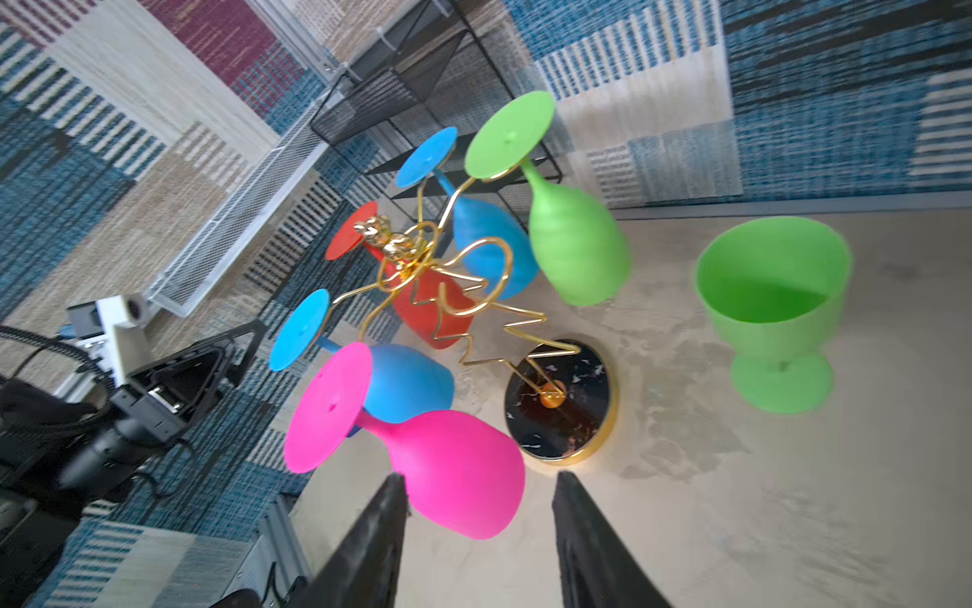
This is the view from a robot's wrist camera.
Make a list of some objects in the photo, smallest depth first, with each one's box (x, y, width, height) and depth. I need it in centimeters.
- pink plastic goblet: [284, 343, 241, 197]; 25.1 cm
- green plastic goblet: [696, 217, 157, 196]; 27.7 cm
- green plastic goblet: [465, 91, 166, 215]; 28.8 cm

